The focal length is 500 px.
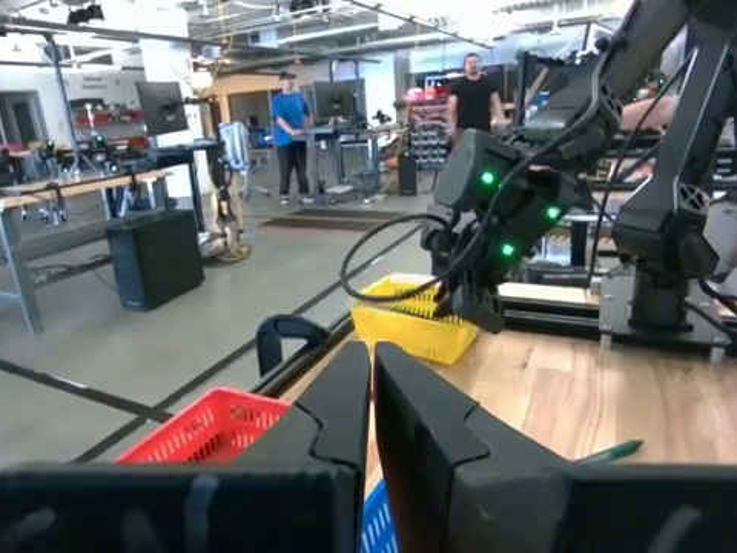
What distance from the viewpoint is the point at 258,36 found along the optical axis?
4976 millimetres

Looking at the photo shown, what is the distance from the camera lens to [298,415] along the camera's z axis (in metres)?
0.069

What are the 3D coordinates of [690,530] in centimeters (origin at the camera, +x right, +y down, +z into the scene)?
(2.4, 1.9, 3.8)

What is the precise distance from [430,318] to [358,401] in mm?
534

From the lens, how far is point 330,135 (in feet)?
16.874

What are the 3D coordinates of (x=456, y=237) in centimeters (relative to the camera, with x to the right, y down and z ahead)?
(8.6, -3.9, 49.9)

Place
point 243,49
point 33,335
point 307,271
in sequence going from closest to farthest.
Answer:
point 33,335
point 307,271
point 243,49

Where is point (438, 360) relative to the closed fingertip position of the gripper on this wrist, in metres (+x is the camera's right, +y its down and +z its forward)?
(0.078, 0.078, 0.477)

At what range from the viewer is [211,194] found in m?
4.217

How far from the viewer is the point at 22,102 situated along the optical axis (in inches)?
163.44

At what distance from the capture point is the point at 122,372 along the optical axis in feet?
7.733

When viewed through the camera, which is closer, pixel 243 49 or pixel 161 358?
pixel 161 358

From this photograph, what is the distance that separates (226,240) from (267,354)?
3.577m

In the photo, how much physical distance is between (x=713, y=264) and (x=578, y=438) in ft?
0.804

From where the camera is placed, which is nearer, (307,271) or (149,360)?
(149,360)

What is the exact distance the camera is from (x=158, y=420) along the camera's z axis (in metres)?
1.948

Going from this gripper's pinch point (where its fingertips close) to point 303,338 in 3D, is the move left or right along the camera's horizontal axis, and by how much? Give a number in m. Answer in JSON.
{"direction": "left", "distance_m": 0.085}

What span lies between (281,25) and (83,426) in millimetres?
4349

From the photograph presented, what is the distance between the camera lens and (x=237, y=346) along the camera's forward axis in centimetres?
257.4

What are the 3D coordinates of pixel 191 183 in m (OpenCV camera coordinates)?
(-1.398, -0.732, 3.826)

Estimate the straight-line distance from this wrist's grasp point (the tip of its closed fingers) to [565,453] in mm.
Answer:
383

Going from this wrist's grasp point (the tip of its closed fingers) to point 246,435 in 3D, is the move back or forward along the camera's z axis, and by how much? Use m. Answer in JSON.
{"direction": "forward", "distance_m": 0.328}

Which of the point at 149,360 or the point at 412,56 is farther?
the point at 412,56

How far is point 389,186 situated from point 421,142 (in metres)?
0.648

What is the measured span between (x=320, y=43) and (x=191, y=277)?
2958 mm

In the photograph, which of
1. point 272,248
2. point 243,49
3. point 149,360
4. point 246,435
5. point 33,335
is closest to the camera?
point 246,435

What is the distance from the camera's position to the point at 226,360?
2.426 meters
